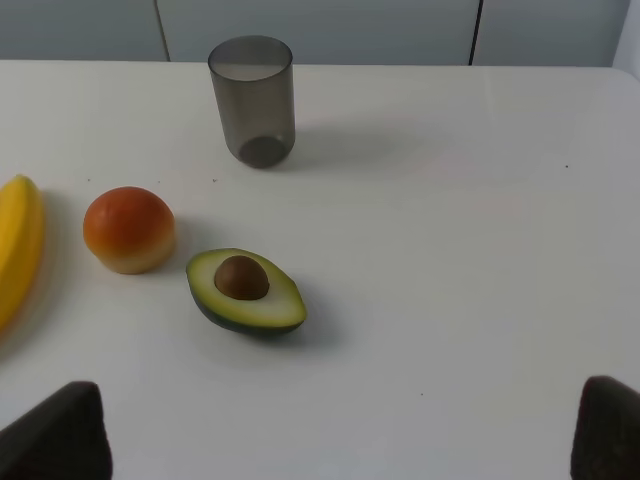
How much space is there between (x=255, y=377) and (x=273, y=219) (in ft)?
0.499

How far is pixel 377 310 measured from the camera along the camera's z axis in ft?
1.461

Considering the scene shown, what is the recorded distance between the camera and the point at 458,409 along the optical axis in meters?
0.391

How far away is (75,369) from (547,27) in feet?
2.207

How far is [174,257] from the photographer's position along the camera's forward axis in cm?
48.8

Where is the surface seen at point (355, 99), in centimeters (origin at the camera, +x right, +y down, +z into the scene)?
(3.9, -15.0, 62.8)

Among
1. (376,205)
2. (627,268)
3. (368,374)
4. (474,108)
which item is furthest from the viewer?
(474,108)

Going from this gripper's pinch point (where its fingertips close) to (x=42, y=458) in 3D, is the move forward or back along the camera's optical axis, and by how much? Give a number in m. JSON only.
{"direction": "back", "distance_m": 0.030}

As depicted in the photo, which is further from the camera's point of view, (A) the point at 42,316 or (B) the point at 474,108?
(B) the point at 474,108

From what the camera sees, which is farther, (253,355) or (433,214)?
(433,214)

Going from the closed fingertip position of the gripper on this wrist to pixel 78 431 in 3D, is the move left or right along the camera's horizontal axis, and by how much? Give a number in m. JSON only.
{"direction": "left", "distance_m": 0.045}

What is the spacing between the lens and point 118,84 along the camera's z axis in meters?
0.662

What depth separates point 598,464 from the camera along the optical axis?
0.368 ft

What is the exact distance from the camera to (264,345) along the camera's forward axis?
1.403 feet

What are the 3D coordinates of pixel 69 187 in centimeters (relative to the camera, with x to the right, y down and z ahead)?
(-22.5, -5.1, 55.1)

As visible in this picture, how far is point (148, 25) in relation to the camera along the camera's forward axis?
0.838 meters

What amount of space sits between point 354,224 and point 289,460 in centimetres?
20.7

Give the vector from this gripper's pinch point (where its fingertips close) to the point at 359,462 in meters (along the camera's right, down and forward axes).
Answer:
(0.021, 0.102, 0.249)

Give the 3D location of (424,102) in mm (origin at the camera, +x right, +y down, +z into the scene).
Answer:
(109, -145, 620)

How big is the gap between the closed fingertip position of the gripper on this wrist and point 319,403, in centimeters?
28.7

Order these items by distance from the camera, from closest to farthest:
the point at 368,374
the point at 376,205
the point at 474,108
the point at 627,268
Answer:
the point at 368,374 → the point at 627,268 → the point at 376,205 → the point at 474,108

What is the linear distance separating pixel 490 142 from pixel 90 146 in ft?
1.262

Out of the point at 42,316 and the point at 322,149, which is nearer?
the point at 42,316

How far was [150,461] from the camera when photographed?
1.225ft

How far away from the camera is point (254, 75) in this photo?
0.544 metres

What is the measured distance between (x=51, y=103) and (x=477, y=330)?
494mm

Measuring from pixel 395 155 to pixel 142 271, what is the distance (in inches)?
9.91
